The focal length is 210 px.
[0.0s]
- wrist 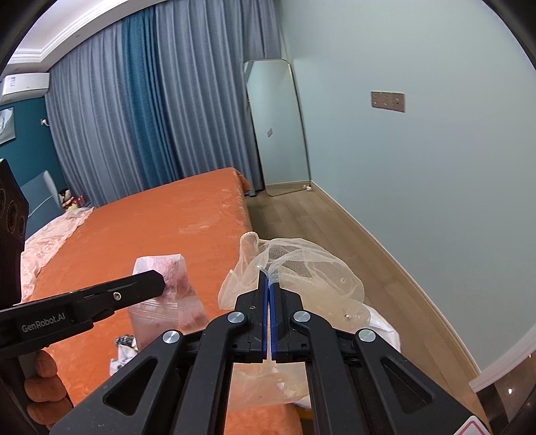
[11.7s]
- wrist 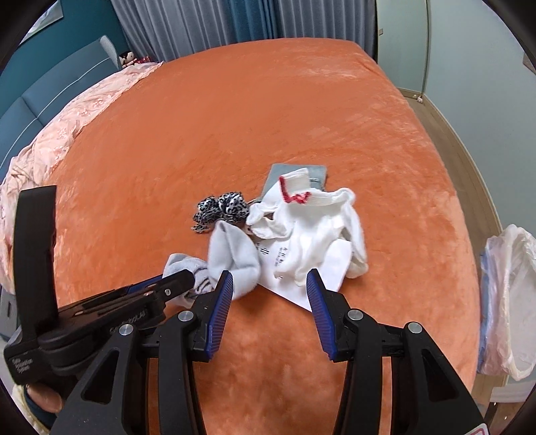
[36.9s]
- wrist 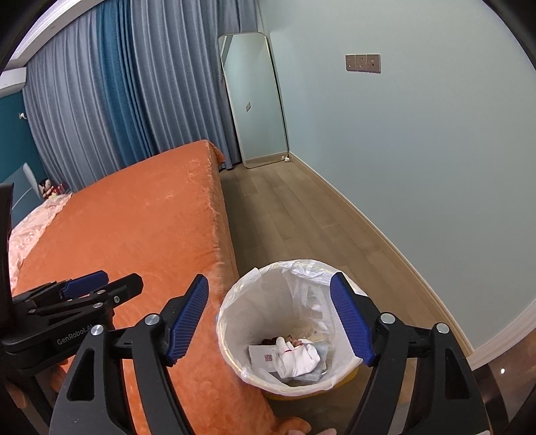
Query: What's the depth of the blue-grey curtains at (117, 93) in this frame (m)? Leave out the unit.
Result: 1.26
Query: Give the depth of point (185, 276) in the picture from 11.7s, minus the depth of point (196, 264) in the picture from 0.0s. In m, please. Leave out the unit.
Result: -0.49
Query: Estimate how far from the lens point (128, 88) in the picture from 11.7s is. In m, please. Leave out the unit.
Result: 0.92
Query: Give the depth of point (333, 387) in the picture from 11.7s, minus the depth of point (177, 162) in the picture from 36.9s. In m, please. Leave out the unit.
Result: -0.96
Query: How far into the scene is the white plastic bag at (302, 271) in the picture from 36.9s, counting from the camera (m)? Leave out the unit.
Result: 0.39
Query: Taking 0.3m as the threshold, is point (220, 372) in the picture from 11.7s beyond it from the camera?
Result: no
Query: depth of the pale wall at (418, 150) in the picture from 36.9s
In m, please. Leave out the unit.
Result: 0.62
